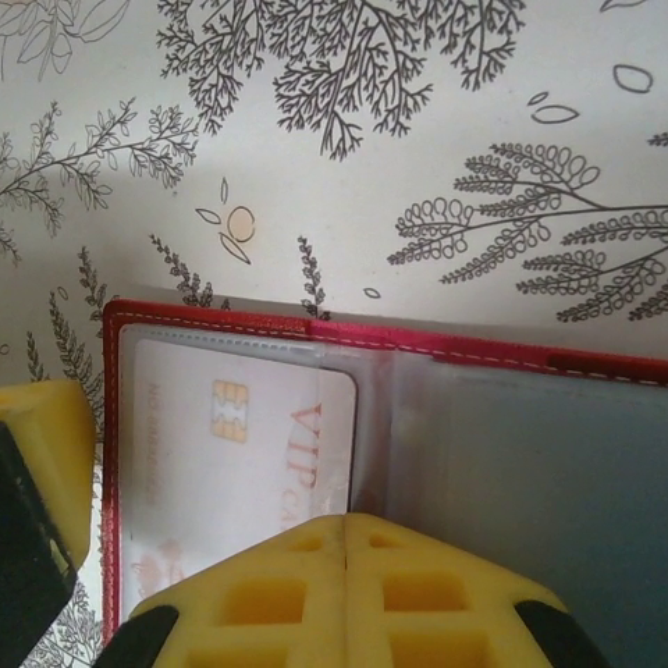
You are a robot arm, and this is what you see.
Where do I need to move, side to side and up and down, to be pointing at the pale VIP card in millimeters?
I'd say 20mm left and 5mm up.
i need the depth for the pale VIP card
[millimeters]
The camera is 110mm from the pale VIP card.
